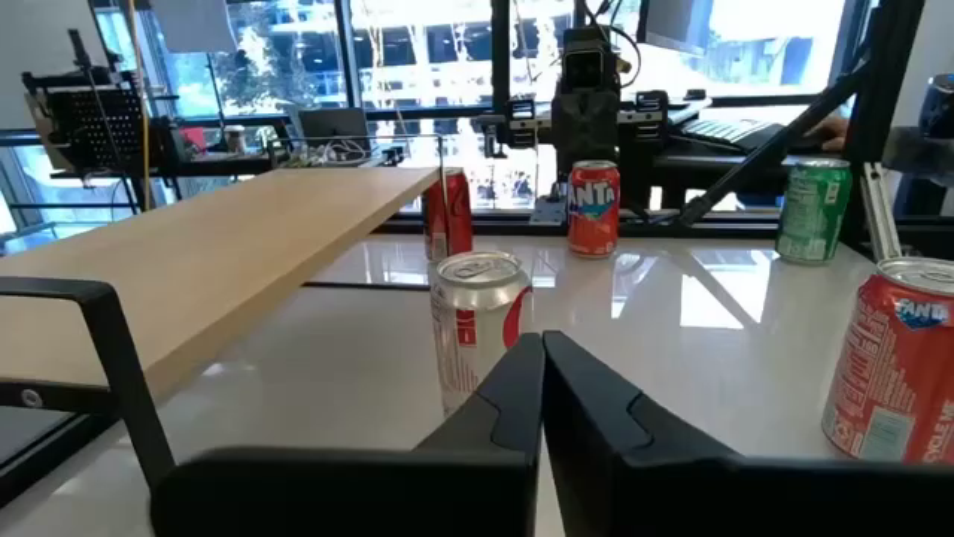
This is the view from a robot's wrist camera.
[request] how long is the thing, the green can located at column 820, row 178
[reply] Approx. 12.5 cm
[request] How far apart are the red can located at column 449, row 231 and the green can located at column 820, row 178 in real space, point to point?
[reply] Approx. 43.2 cm
[request] depth of the red can located at column 449, row 231
[reply] Approx. 55.3 cm
